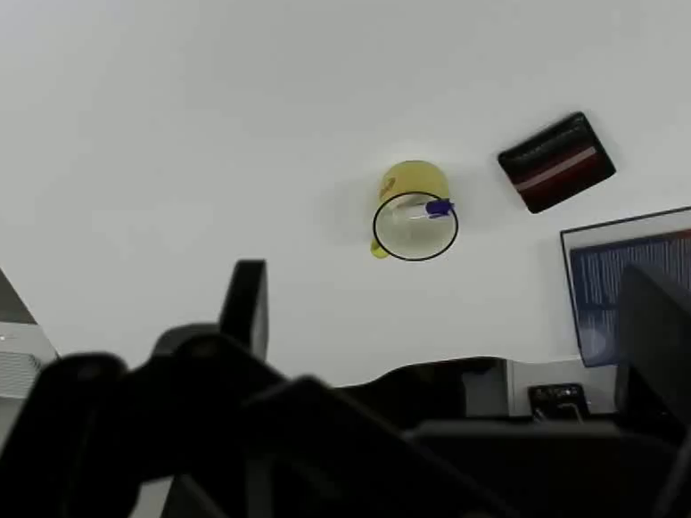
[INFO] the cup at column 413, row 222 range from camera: 75.7 cm
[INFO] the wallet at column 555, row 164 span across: 10.5 cm
